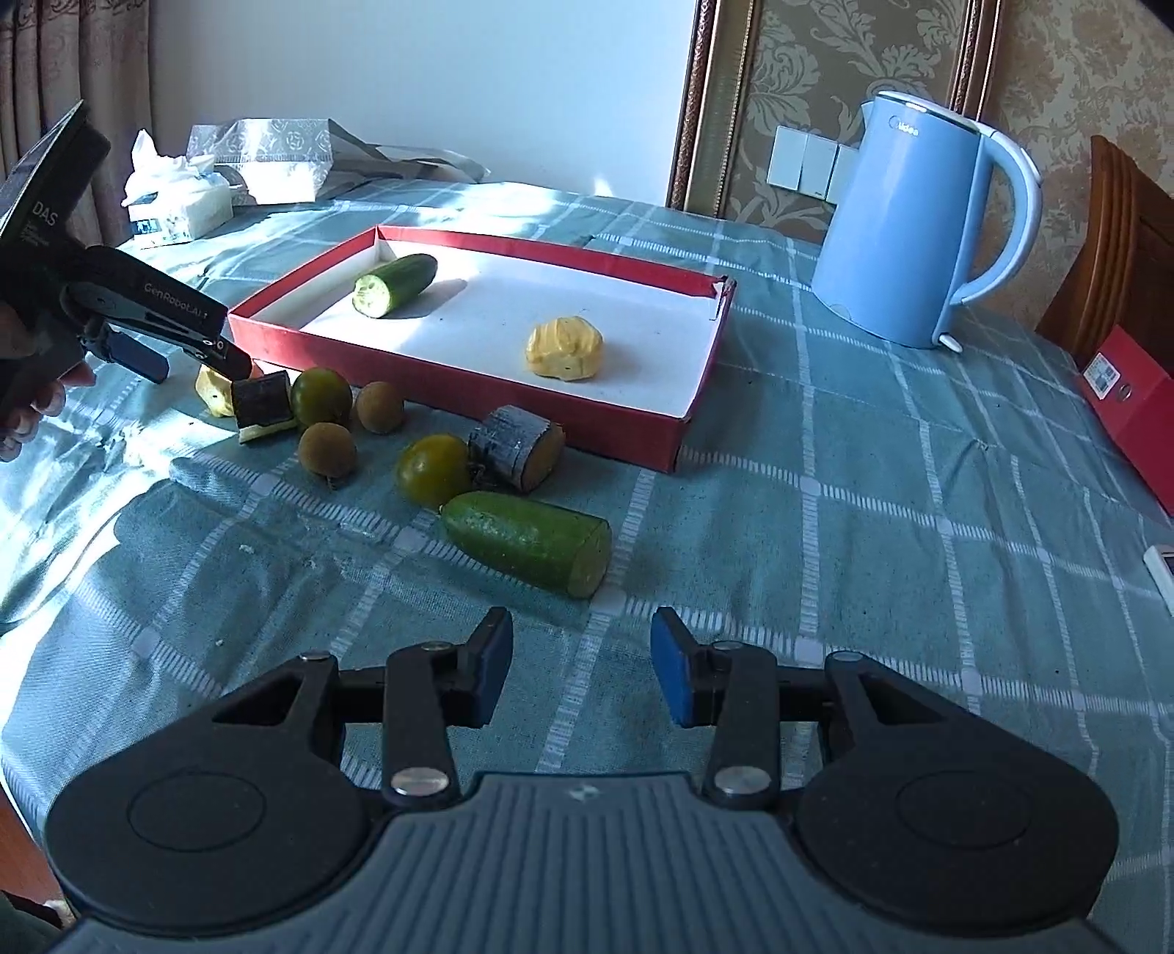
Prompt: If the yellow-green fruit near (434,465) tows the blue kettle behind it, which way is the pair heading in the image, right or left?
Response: left

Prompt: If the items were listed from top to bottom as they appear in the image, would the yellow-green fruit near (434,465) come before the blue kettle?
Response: no

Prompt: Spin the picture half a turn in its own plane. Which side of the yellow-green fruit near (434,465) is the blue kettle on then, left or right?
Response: left

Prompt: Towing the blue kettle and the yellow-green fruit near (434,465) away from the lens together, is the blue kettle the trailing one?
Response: no

